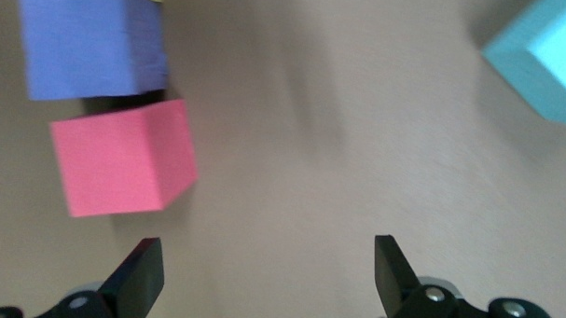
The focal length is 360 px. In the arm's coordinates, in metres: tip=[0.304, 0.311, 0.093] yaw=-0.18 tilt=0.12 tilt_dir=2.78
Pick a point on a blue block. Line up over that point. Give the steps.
Blue block: pixel (92, 39)
Going straight down, the gripper lands at: (292, 180)
Error right in the image: about -0.105 m
Error up in the image: about 0.097 m
Image right, in the arm's axes = (cos(yaw), sin(yaw)) = (cos(-0.18), sin(-0.18)) = (0.984, -0.179)
Image up, in the arm's axes = (-sin(yaw), cos(yaw)) = (0.179, 0.984)
Move = error right * image right + error up * image up = -0.105 * (0.984, -0.179) + 0.097 * (0.179, 0.984) = (-0.086, 0.114) m
New position = tip + move = (0.304, 0.311) + (-0.086, 0.114) = (0.218, 0.425) m
Length of the move = sqrt((-0.086)^2 + 0.114^2) = 0.143 m
Lined up already (within 0.02 m)? 0.143 >= 0.02, so no
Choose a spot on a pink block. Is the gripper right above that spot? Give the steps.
Pink block: pixel (126, 160)
Going straight down, the gripper lands at: (292, 180)
Error right in the image: about -0.085 m
Error up in the image: about 0.028 m
Image right, in the arm's axes = (cos(yaw), sin(yaw)) = (cos(-0.18), sin(-0.18)) = (0.984, -0.179)
Image up, in the arm's axes = (-sin(yaw), cos(yaw)) = (0.179, 0.984)
Move = error right * image right + error up * image up = -0.085 * (0.984, -0.179) + 0.028 * (0.179, 0.984) = (-0.079, 0.043) m
New position = tip + move = (0.304, 0.311) + (-0.079, 0.043) = (0.225, 0.354) m
Length of the move = sqrt((-0.079)^2 + 0.043^2) = 0.090 m
Lined up (within 0.02 m)? 0.090 >= 0.02, so no
